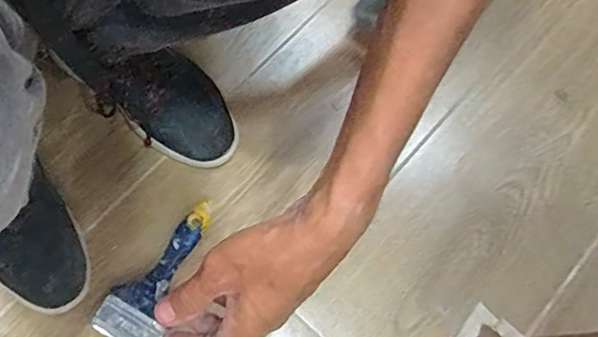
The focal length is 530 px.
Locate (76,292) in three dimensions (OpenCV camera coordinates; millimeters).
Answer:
(-225, 126, 514)

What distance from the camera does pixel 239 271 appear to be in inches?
12.04

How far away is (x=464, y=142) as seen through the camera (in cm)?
64.8

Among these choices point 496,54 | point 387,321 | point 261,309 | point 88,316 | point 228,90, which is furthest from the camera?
point 496,54

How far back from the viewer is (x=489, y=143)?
0.663 m

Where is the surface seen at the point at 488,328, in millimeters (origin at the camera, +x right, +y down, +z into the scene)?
(191, 164, 583)

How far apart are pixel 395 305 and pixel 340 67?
0.281 metres

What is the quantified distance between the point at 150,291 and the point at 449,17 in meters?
0.390

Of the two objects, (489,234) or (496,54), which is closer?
(489,234)

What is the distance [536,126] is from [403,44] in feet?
1.510

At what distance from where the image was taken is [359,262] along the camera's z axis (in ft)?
1.887

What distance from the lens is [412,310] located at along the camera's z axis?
0.573 meters

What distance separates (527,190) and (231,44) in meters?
0.380

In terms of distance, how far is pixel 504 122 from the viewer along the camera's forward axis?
2.224 feet

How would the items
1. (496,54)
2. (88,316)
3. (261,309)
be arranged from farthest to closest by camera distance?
(496,54) → (88,316) → (261,309)

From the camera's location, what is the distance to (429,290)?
1.918 ft

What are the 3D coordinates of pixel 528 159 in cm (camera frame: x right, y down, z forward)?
(25.9, -1.0, 66.0)

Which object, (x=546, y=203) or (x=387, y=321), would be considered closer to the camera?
(x=387, y=321)

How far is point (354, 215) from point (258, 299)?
3.01 inches

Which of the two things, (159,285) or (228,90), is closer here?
(159,285)

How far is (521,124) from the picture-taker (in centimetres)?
67.7

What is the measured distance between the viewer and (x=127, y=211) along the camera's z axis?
22.36 inches

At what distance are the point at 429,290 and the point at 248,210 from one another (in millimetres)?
206
